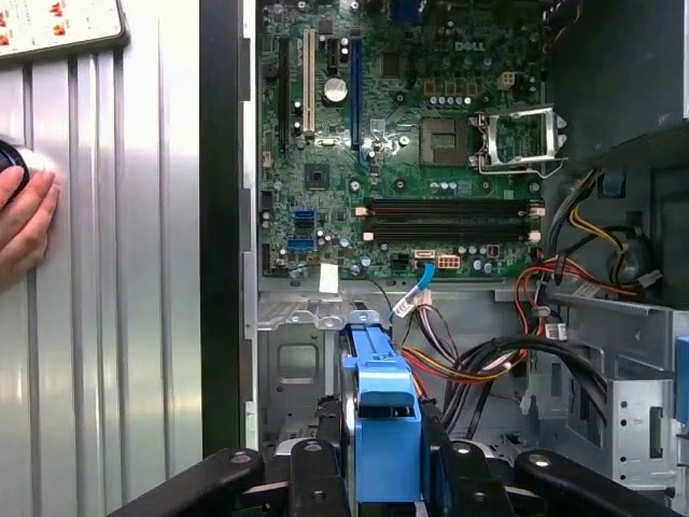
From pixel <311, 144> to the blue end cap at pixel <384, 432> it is 28 cm.
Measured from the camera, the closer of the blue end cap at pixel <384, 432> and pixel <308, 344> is the blue end cap at pixel <384, 432>.
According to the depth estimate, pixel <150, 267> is 38 cm from the camera.
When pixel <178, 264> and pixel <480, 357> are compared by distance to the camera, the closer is pixel <480, 357>.
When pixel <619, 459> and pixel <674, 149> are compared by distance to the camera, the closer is pixel <619, 459>.
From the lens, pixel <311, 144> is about 36 cm away.
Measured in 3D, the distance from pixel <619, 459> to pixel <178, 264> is 35 cm.
